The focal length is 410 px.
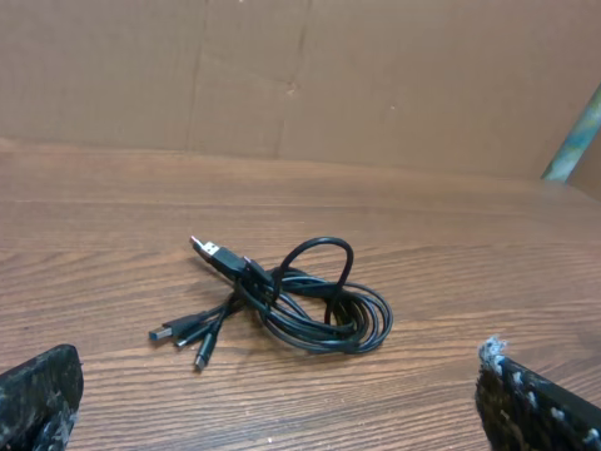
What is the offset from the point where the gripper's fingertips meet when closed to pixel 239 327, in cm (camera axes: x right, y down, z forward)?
(-4.5, 4.9, 23.6)

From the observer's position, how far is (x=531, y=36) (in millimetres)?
738

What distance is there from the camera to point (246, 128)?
2.045ft

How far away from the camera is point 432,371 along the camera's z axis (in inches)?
13.54

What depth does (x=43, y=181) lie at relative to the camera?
1.446ft

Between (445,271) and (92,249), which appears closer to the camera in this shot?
(92,249)

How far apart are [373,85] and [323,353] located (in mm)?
486

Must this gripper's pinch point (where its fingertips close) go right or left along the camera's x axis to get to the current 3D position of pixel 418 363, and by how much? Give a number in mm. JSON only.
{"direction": "right", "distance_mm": 105}

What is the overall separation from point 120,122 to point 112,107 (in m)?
0.023

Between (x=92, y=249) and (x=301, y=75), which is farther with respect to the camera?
(x=301, y=75)

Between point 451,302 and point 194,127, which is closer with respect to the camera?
point 451,302

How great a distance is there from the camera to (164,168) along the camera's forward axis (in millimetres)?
537

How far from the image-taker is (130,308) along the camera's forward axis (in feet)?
1.043

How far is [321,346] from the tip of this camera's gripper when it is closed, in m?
0.225

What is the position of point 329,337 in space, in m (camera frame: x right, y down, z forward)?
(0.022, 0.086, 0.314)

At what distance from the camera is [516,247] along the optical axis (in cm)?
60.1

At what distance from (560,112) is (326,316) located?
31.36 inches

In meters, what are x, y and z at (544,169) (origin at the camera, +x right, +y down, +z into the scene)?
(0.560, -0.128, 0.951)

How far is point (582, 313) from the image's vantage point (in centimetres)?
48.7

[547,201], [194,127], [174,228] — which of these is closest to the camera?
[174,228]

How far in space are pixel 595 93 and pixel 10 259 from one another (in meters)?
1.078

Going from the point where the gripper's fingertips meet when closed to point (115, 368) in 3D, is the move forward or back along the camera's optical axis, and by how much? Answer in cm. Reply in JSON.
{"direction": "forward", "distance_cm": 17.4}

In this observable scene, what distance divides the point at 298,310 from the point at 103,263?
17.8 cm

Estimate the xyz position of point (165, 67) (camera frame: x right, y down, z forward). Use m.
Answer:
(-0.179, -0.211, 0.534)

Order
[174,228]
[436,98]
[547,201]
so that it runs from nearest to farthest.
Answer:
[174,228]
[436,98]
[547,201]

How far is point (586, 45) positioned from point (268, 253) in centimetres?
78.6

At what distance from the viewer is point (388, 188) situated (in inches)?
26.66
